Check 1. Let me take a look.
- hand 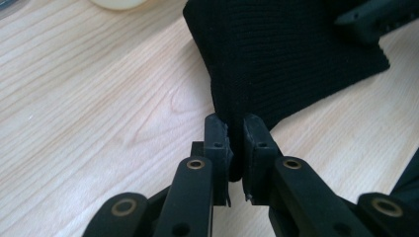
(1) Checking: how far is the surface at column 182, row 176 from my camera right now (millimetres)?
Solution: about 64 millimetres
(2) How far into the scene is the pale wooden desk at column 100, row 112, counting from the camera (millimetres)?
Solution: about 125 millimetres
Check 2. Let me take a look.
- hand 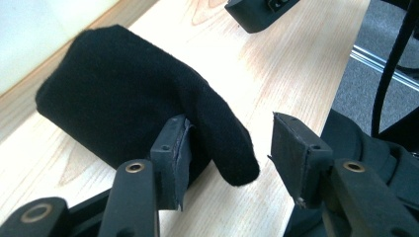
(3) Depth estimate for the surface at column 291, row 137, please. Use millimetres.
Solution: about 81 millimetres
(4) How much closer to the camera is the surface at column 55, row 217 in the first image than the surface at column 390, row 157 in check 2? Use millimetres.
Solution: 126 millimetres
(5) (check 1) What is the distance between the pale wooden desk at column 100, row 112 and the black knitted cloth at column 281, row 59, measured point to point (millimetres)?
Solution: about 108 millimetres
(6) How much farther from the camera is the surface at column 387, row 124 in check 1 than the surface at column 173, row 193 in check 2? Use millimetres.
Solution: 70 millimetres
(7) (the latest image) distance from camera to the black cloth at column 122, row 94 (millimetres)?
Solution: about 114 millimetres
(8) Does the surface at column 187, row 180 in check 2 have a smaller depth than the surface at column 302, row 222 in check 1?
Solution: no
